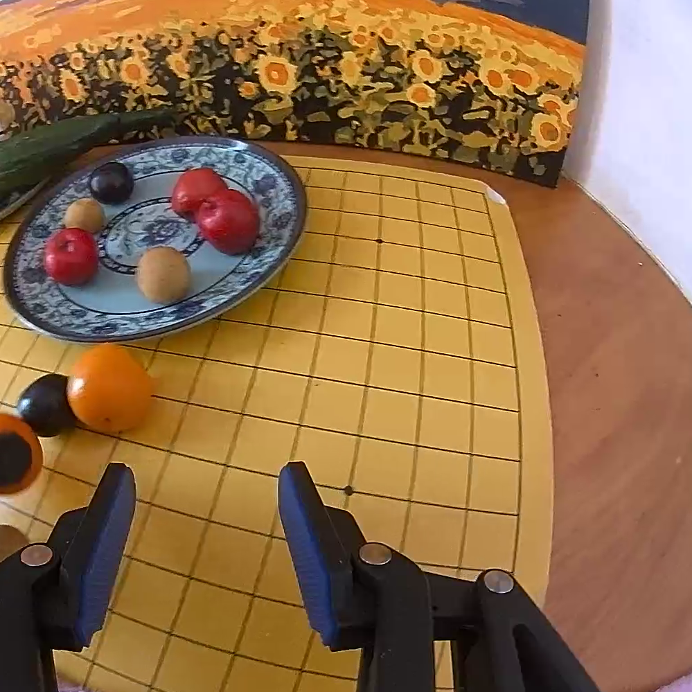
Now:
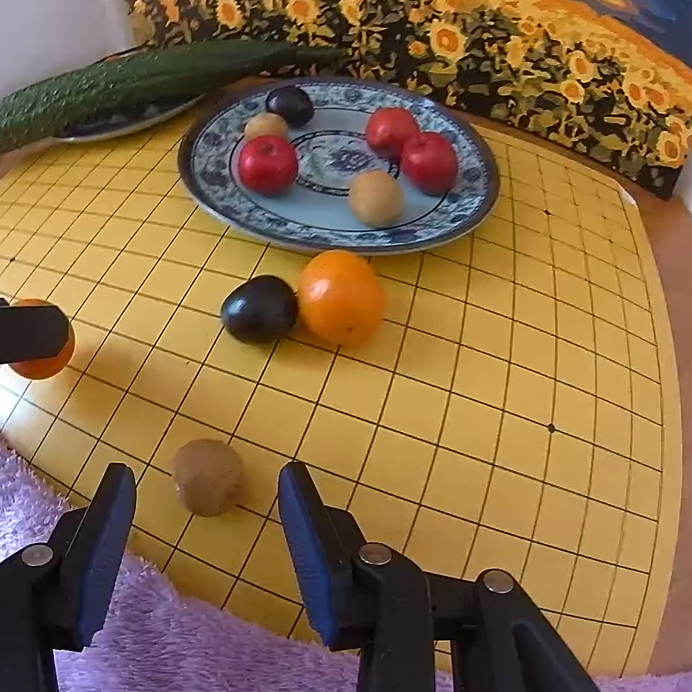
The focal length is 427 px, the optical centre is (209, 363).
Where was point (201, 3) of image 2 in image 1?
[48, 81]
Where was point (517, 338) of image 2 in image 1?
[314, 396]
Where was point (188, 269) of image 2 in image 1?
[10, 367]
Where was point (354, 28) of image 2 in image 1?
[184, 81]
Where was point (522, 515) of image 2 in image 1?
hidden
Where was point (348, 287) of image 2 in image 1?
[102, 381]
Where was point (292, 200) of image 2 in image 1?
[97, 287]
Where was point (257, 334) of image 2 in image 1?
[48, 427]
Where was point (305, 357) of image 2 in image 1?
[95, 444]
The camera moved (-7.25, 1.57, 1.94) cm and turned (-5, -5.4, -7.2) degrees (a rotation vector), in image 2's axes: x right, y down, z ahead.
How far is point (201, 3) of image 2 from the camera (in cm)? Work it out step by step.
Same point in image 1: (48, 81)
Lens distortion: too large to triangulate
Estimated depth ≈ 25.8 cm
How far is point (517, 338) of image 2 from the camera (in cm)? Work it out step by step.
Same point in image 1: (314, 396)
Lens distortion: too large to triangulate
Estimated depth ≈ 14.4 cm
